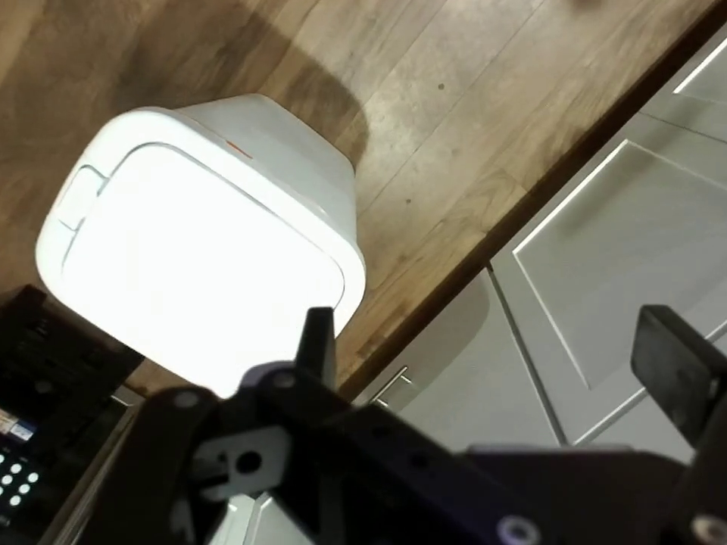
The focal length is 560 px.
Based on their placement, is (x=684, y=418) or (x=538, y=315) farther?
(x=538, y=315)

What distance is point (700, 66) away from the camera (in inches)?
39.20

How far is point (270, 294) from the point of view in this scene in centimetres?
73.6

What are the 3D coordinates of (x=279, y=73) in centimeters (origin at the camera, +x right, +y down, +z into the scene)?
(-17.7, -42.2, 118.3)

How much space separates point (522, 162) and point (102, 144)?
0.885 m

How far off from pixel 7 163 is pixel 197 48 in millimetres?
519

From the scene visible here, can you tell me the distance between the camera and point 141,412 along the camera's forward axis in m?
0.106

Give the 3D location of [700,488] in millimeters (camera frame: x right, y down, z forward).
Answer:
(46, 30, 75)

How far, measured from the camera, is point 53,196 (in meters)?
1.311

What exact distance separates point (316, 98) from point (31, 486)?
1013 mm

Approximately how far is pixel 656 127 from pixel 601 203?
0.574ft

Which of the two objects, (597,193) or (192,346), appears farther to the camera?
(597,193)

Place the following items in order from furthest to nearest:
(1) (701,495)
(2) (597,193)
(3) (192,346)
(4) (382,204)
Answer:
(4) (382,204), (2) (597,193), (3) (192,346), (1) (701,495)

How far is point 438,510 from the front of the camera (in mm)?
72

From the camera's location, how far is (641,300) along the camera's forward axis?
0.729 m

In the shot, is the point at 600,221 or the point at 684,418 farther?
the point at 600,221

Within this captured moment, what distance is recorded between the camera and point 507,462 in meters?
0.093

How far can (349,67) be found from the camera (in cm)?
117.4

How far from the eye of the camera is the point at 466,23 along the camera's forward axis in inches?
44.51

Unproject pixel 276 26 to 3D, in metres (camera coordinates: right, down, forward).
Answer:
(-0.178, -0.503, 1.146)

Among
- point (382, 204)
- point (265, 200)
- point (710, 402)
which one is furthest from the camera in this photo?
point (382, 204)

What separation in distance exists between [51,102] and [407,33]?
77.4 cm

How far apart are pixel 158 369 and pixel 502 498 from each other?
155.8 centimetres
